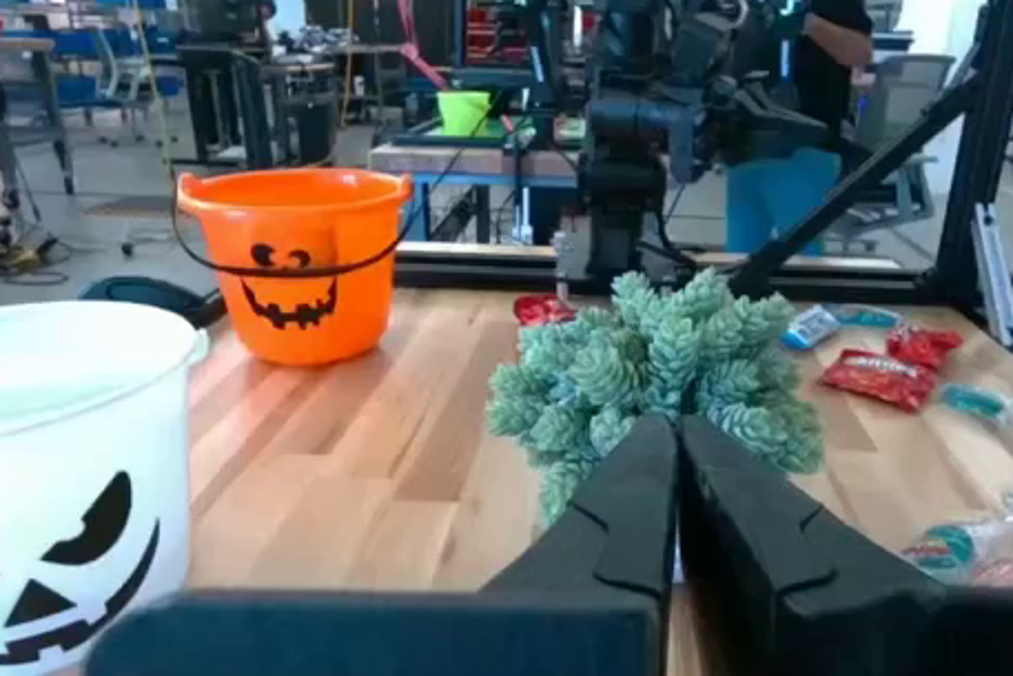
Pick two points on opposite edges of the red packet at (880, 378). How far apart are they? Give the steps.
Actual span ≈ 7.8 cm
Edge pixels: (832, 363), (929, 393)
Span in pixels = √((929 − 832)² + (393 − 363)²) = 102 px
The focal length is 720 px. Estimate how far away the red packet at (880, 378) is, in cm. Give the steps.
Distance from the camera = focal length × actual span / span in pixels = 720 × 7.8 / 102 = 55.1 cm
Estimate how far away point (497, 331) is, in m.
0.659
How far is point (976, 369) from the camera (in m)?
0.614
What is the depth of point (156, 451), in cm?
30.0
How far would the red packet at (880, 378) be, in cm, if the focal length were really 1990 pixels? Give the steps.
Distance from the camera = focal length × actual span / span in pixels = 1990 × 7.8 / 102 = 152.2 cm
